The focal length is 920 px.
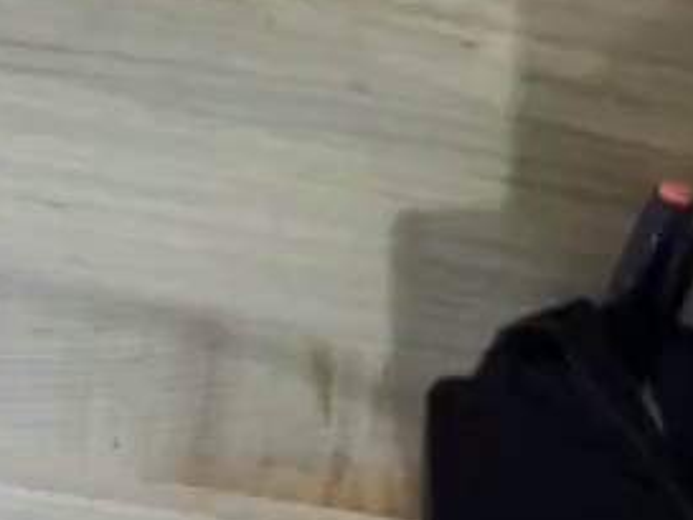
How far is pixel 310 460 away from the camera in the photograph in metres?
0.221

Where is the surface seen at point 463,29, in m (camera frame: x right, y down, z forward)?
(0.023, -0.045, 0.178)

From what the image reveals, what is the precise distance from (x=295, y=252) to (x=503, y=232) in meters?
0.045

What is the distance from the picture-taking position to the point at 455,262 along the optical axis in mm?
199

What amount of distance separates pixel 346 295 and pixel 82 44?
0.073 m

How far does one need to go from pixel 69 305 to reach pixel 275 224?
0.049 meters

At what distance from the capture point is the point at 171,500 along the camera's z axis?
22.6 cm

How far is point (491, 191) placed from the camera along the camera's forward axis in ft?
0.630

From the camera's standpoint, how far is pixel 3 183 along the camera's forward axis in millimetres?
193

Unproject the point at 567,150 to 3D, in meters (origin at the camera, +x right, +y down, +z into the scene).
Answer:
(0.046, -0.022, 0.188)

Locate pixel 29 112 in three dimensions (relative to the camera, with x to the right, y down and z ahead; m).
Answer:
(-0.062, -0.029, 0.187)

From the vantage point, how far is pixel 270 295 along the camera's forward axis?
203 mm

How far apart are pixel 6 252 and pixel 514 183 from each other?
107mm

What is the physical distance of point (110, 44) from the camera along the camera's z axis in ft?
0.592

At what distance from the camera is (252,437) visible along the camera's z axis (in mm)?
219

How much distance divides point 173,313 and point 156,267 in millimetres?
11

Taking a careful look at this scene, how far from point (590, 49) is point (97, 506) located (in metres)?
0.155

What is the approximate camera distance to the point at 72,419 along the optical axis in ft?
0.711
